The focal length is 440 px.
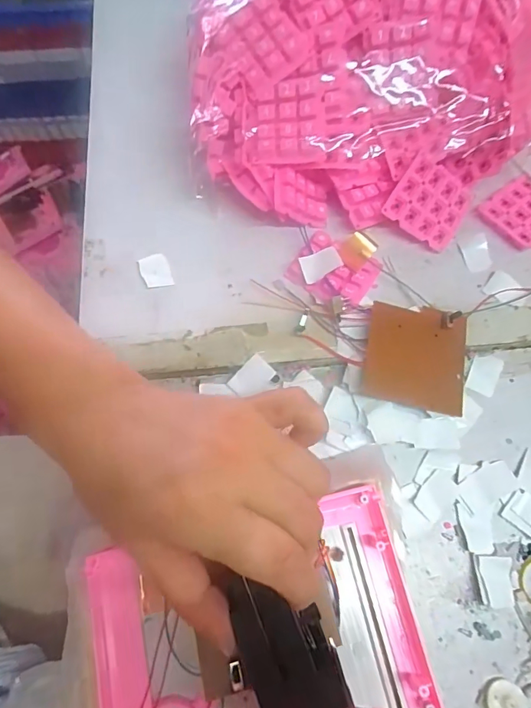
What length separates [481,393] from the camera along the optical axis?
0.316 m

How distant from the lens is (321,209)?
0.340 metres

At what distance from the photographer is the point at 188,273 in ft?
1.095

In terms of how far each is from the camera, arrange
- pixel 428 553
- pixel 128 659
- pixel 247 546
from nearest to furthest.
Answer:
pixel 247 546
pixel 128 659
pixel 428 553

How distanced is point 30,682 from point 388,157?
0.392m

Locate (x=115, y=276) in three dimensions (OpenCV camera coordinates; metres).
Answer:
(-0.111, -0.058, 0.330)

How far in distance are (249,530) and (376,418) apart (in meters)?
0.147

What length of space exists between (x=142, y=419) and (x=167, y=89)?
0.328 meters

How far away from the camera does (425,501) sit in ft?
0.950

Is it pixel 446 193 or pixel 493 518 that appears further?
pixel 446 193

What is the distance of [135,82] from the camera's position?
1.313ft

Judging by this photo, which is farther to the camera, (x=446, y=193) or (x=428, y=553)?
(x=446, y=193)

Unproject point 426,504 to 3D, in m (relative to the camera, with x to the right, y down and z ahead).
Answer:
(0.105, 0.098, 0.289)

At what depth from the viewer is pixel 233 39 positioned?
1.003 feet

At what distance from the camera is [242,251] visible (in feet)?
1.116

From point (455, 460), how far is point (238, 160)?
25.3 centimetres

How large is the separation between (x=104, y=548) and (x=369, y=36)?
36.4 centimetres

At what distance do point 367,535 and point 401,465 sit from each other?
62mm

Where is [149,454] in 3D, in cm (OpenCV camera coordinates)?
(-4.9, 4.2, 18.6)

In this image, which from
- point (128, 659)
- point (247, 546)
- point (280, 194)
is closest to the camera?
point (247, 546)

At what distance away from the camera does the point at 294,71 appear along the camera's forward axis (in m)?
0.302

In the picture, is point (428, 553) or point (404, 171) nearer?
point (428, 553)

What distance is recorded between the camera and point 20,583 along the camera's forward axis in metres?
0.312
